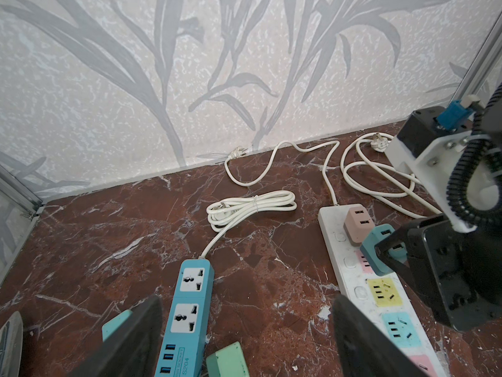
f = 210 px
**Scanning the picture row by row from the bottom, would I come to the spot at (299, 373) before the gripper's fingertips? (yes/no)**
Yes.

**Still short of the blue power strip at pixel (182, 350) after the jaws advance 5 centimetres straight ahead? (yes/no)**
yes

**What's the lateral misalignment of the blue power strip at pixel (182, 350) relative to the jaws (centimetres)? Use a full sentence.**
The lateral offset of the blue power strip at pixel (182, 350) from the gripper fingertips is 8.2 centimetres to the left.

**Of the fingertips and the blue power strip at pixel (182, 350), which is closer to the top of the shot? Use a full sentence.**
The fingertips are nearer the top of the shot than the blue power strip at pixel (182, 350).

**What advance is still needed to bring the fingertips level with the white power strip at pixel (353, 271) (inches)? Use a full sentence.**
Along where the gripper points, the separation between its tips and the white power strip at pixel (353, 271) is 6.5 inches.

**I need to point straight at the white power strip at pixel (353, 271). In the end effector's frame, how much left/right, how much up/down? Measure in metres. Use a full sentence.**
The sideways and vertical offset from the gripper's axis to the white power strip at pixel (353, 271) is 0.160 metres to the right and 0.156 metres down.

